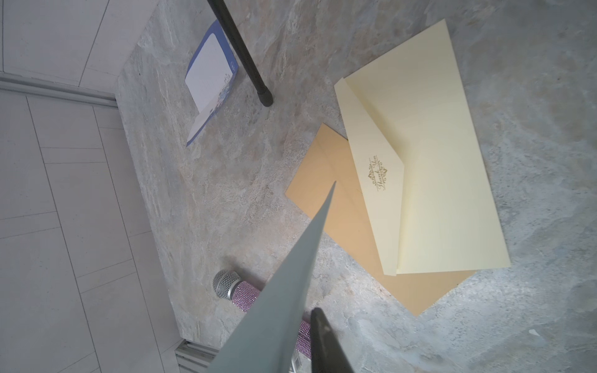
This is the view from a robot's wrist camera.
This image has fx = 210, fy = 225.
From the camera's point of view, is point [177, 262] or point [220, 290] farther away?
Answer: point [177, 262]
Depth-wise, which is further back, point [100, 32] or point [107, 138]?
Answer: point [107, 138]
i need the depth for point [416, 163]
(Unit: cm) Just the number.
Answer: 22.1
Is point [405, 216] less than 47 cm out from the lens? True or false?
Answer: true
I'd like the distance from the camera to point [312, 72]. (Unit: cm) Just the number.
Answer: 27.0
